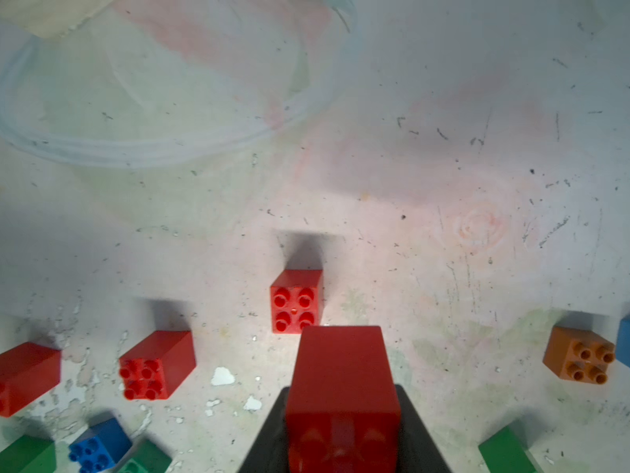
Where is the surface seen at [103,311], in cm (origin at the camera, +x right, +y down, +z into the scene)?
(-18.0, 6.1, 24.3)

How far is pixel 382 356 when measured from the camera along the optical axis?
0.08 m

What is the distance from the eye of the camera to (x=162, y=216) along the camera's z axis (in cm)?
22.3

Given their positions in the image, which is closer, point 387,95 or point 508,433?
point 387,95

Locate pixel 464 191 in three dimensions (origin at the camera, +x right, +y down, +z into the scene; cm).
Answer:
(11.1, -3.1, 18.9)

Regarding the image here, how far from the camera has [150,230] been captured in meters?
0.23

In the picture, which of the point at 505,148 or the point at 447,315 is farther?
the point at 447,315

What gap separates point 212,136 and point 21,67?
14.8cm

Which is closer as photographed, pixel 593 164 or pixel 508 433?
pixel 593 164

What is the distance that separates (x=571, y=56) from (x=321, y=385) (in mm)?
247

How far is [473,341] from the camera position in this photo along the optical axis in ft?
0.67

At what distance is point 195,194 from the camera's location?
8.54 inches

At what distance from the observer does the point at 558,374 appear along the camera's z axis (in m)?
0.18

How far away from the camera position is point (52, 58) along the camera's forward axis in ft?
0.71

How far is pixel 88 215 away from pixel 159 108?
0.10 m

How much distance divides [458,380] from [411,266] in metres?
0.10

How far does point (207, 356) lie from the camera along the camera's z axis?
0.779ft

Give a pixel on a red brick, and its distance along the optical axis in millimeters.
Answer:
[341, 381], 76 millimeters
